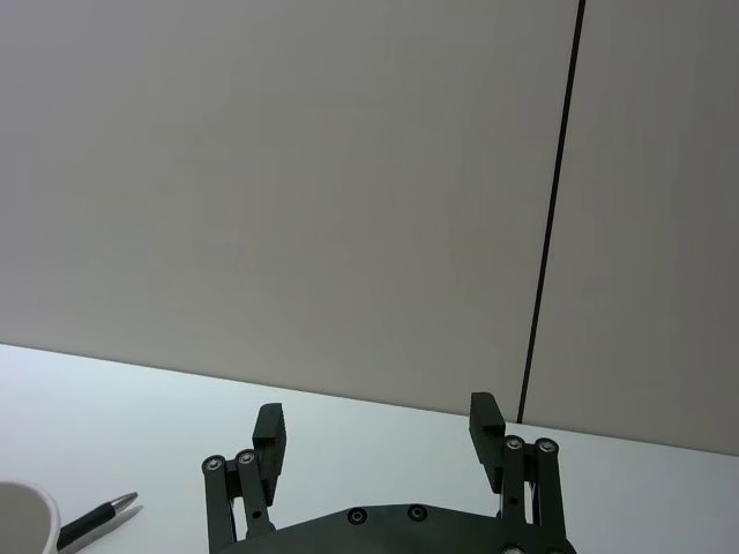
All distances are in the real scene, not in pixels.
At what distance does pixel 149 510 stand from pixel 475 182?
33.2 cm

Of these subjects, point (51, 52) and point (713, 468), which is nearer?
point (713, 468)

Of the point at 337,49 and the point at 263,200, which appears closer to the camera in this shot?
the point at 337,49

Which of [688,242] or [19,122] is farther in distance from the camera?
[19,122]

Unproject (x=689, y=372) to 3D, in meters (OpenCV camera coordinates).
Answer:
(0.249, 0.073, 0.346)

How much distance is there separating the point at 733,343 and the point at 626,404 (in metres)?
0.088

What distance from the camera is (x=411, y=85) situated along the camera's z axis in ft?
1.085

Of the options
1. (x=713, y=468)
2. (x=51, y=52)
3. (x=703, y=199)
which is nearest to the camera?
(x=703, y=199)

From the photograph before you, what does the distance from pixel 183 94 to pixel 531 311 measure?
338mm

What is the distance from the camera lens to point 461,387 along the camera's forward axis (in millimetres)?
401

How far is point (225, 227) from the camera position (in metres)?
0.409

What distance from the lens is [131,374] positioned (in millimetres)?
468

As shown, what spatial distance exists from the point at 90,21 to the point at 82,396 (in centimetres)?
33.8

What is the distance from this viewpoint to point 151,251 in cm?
43.8

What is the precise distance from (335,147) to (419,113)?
0.231 feet

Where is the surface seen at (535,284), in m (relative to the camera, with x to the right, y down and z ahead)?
(0.133, 0.006, 0.355)

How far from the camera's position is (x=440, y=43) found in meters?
0.317

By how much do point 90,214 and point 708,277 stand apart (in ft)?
1.747

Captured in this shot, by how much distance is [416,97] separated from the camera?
1.091 ft

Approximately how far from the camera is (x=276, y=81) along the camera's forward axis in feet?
1.162

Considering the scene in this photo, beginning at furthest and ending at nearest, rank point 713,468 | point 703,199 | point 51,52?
point 51,52 > point 713,468 > point 703,199

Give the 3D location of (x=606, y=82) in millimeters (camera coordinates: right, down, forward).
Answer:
(160, -130, 299)

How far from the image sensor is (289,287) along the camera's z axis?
1.352 feet
